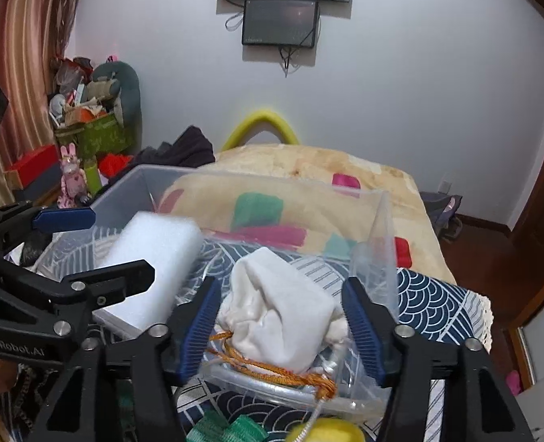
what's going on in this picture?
a robot gripper is held over a clear plastic bin with a white cloth bag and a white object in it, in a room with a bed and a cluttered pile of stuff behind.
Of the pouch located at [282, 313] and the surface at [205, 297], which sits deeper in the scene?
pouch located at [282, 313]
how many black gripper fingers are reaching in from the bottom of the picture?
two fingers
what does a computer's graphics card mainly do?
it handles drawing the images that show up on the screen.
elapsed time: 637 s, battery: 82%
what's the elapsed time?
637 s
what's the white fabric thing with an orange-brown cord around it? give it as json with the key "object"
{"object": "drawstring bag"}
